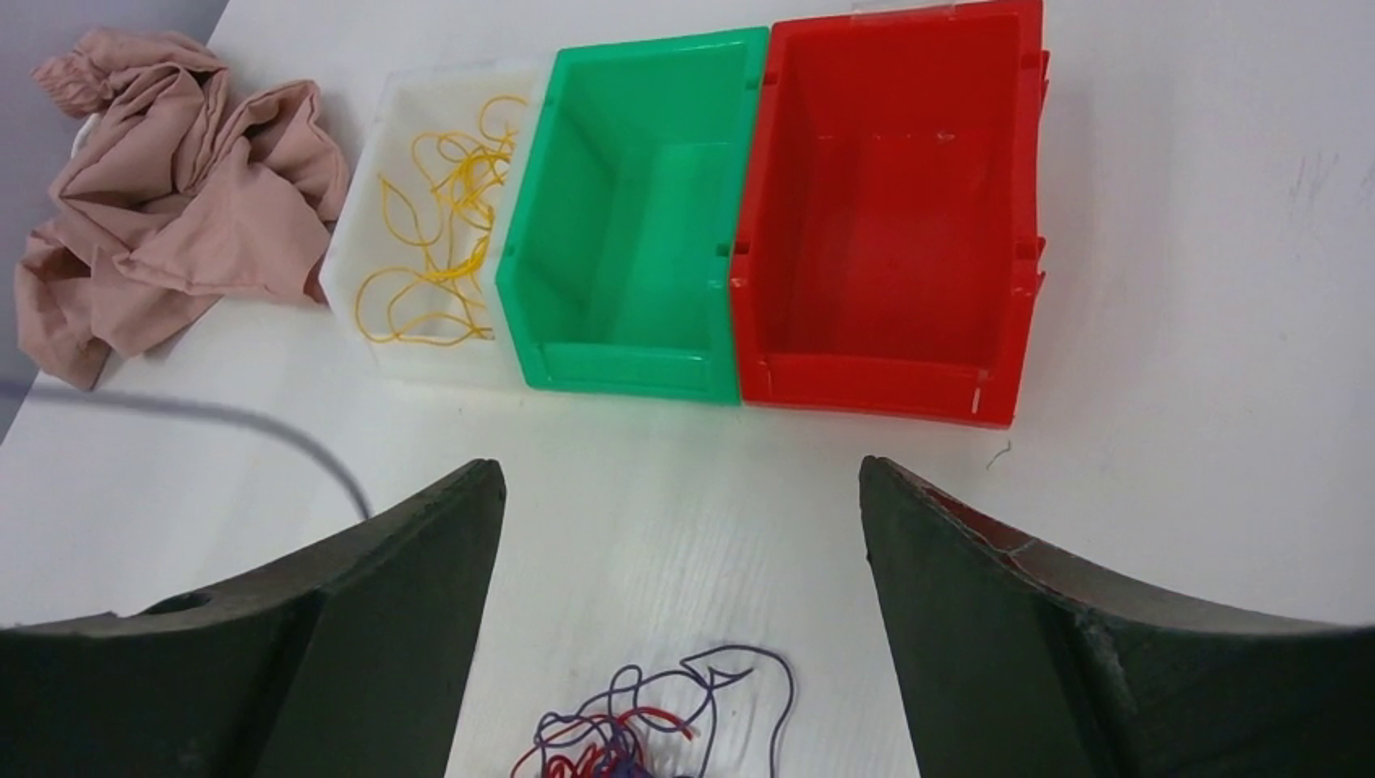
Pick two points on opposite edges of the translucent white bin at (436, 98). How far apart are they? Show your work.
True span ≈ 18.5 cm
Edge pixels: (417, 379), (445, 68)
Apparent span = √((445 − 417)² + (379 − 68)²) = 312 px
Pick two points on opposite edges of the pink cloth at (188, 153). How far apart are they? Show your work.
True span ≈ 23.1 cm
Edge pixels: (171, 334), (199, 44)
Apparent span = √((199 − 171)² + (334 − 44)²) = 291 px
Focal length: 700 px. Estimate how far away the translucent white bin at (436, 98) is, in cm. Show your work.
Distance from the camera = focal length × true span ÷ apparent span = 700 × 18.5 ÷ 312 = 41.5 cm
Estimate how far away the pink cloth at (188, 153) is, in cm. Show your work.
Distance from the camera = focal length × true span ÷ apparent span = 700 × 23.1 ÷ 291 = 55.6 cm
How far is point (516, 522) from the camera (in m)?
0.391
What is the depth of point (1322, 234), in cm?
30.4
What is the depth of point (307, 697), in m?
0.072
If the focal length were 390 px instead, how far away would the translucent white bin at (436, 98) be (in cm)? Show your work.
Distance from the camera = focal length × true span ÷ apparent span = 390 × 18.5 ÷ 312 = 23.1 cm
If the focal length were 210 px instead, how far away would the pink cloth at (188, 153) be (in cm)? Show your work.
Distance from the camera = focal length × true span ÷ apparent span = 210 × 23.1 ÷ 291 = 16.7 cm
